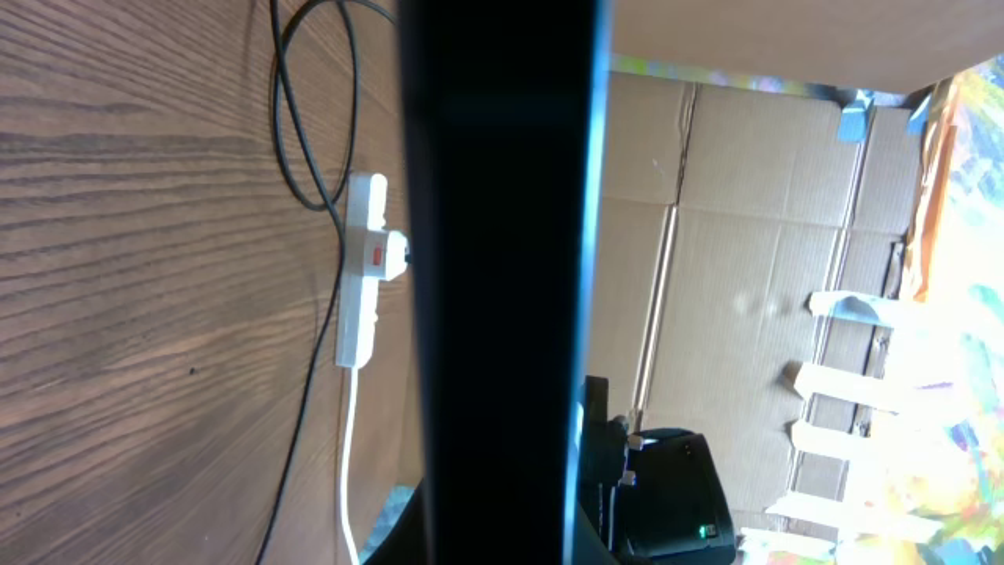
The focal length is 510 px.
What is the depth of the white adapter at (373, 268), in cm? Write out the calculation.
Actual span ≈ 20.3 cm
Edge pixels: (367, 361), (380, 175)
Span in pixels = √((380 − 367)² + (361 − 175)²) = 186 px
Distance from the camera = focal length × actual span / span in pixels = 510 × 20.3 / 186 = 55.7 cm
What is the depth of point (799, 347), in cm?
91.8
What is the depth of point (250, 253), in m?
0.343
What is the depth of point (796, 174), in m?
0.875
